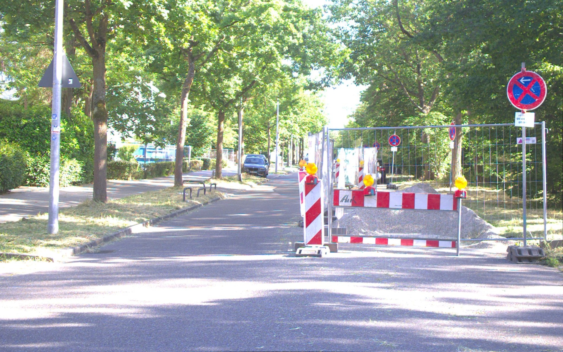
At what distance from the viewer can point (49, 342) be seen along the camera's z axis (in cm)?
831

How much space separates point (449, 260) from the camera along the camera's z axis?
15.6 m

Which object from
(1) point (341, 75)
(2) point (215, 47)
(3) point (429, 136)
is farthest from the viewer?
(3) point (429, 136)

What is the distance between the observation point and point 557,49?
79.9ft

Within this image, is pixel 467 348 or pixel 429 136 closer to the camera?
pixel 467 348

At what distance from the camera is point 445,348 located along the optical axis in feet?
26.5

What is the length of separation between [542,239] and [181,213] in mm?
11633

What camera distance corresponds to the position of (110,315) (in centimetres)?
990

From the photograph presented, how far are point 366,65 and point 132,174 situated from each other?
44.6 ft

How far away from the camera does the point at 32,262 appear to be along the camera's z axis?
15235 mm

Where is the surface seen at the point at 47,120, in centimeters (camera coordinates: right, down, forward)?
(-914, -203, 3945)

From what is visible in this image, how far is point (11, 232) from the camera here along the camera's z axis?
1848 cm

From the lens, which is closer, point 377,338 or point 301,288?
point 377,338

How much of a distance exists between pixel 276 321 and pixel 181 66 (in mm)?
40995

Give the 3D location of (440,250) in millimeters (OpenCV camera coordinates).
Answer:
(2733, 1312, 17049)

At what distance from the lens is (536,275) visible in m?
13.7

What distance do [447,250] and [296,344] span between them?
9.29 metres

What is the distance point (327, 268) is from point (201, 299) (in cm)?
335

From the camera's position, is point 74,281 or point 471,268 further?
point 471,268

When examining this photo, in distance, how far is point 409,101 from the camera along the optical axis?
67885 mm

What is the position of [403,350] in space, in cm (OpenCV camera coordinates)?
(98, 140, 795)

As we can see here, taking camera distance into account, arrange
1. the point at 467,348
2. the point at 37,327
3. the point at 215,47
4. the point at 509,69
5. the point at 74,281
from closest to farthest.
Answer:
the point at 467,348 → the point at 37,327 → the point at 74,281 → the point at 509,69 → the point at 215,47

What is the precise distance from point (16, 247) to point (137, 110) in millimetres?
40552
